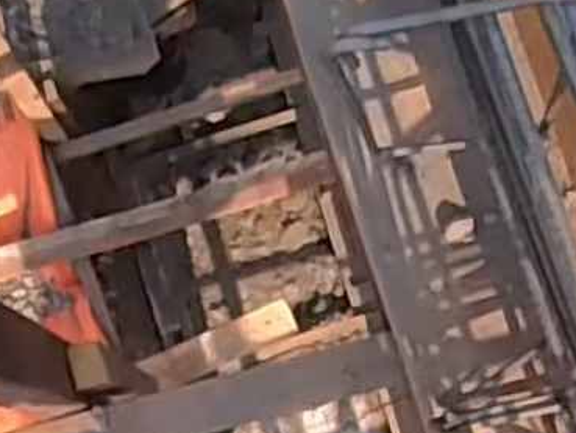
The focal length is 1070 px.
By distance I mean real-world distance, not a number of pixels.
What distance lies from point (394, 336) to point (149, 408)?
0.774 ft

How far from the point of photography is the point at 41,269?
2.08m

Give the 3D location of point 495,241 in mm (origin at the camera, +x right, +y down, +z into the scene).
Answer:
(190, 23, 992)

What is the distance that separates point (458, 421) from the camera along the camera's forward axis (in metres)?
0.87

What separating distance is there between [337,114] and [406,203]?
10.6 centimetres

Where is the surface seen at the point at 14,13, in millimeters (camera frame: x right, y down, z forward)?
(-490, -364, 1911)

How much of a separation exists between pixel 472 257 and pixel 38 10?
1.20 m

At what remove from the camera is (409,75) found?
3.376 ft

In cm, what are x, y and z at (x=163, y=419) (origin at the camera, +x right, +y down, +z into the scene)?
(-11.4, 18.6, 97.4)

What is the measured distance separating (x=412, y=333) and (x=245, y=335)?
109.2 cm

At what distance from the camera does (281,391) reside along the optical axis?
993 mm

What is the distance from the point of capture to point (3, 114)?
2.05 meters

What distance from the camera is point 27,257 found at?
2.04m

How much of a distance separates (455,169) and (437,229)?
0.06m

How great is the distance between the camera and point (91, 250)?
206.8cm

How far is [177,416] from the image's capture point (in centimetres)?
97.6

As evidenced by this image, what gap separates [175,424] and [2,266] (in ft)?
3.82

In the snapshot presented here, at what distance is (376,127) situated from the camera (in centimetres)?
101.8
